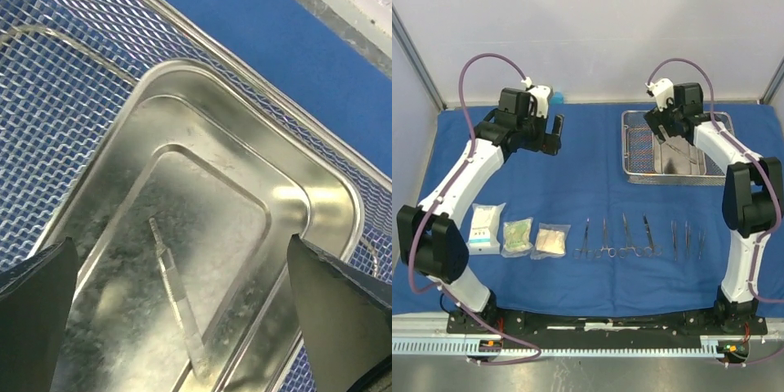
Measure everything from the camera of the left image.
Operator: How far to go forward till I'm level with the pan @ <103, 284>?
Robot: approximately 3.0cm
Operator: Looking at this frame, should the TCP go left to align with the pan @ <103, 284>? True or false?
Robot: true
